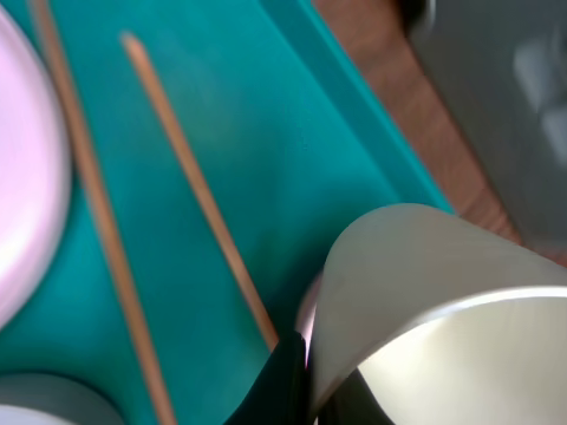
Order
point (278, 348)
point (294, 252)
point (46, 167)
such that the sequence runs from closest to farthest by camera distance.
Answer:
point (278, 348) → point (46, 167) → point (294, 252)

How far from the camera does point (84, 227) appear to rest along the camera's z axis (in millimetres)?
183

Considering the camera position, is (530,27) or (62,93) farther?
(62,93)

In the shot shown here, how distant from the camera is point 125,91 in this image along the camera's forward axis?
0.599 feet

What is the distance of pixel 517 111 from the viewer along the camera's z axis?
17.9 cm

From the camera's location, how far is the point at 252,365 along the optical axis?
0.670ft

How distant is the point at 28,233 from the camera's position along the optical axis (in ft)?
0.58

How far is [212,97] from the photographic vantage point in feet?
0.62

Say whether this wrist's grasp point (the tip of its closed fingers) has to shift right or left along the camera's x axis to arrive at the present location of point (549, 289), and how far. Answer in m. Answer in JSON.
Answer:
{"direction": "right", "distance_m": 0.036}

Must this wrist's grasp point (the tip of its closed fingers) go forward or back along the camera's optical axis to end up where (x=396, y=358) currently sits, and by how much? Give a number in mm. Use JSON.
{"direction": "forward", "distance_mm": 33}

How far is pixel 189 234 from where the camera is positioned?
7.59 inches

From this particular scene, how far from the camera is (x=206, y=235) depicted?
0.19 metres

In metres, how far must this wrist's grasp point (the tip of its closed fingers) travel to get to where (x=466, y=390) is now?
0.06

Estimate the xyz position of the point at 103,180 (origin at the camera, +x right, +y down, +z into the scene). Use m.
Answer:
(-0.083, -0.015, 0.183)

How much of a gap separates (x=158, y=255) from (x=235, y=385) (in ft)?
0.26

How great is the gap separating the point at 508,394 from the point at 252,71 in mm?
172

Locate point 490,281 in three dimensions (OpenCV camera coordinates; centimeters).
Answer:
(3.5, 1.2, 6.2)

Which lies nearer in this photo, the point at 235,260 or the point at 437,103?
the point at 235,260

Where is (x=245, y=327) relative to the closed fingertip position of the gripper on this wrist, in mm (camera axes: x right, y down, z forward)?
(-26, 26, 107)

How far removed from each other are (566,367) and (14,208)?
0.21 metres

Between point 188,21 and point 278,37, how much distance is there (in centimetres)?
4.4

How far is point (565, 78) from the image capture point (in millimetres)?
153

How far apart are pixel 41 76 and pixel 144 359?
0.13m

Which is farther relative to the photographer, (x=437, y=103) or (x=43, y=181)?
(x=437, y=103)

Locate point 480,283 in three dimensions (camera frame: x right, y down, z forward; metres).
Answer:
(0.033, 0.012, 0.062)

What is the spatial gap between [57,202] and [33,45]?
69mm

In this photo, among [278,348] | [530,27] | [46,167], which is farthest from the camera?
[46,167]
